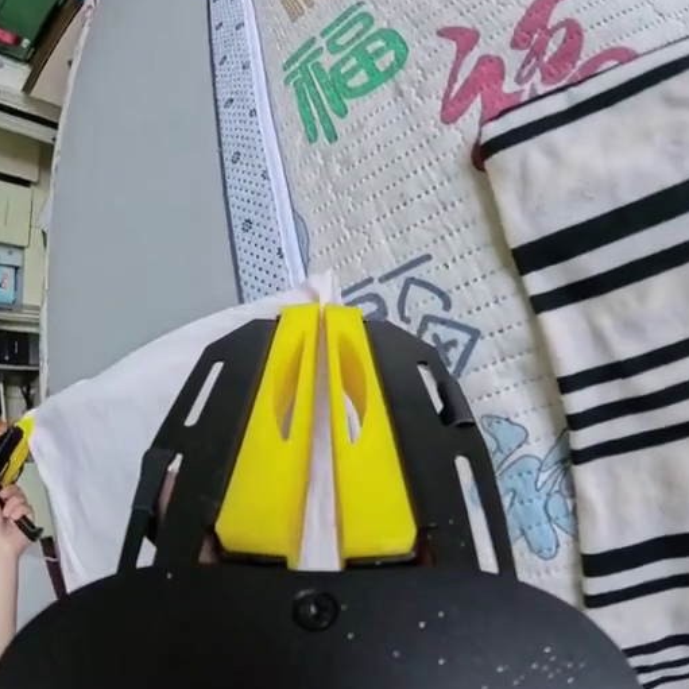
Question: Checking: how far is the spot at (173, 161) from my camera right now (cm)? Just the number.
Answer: 30.2

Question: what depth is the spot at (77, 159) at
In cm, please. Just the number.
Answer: 45.9

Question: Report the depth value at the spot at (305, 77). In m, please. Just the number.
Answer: 0.235

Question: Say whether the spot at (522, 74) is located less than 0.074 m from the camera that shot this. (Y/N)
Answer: N

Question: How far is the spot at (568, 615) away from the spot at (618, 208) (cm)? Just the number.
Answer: 15.4

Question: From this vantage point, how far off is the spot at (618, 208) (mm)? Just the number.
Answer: 131

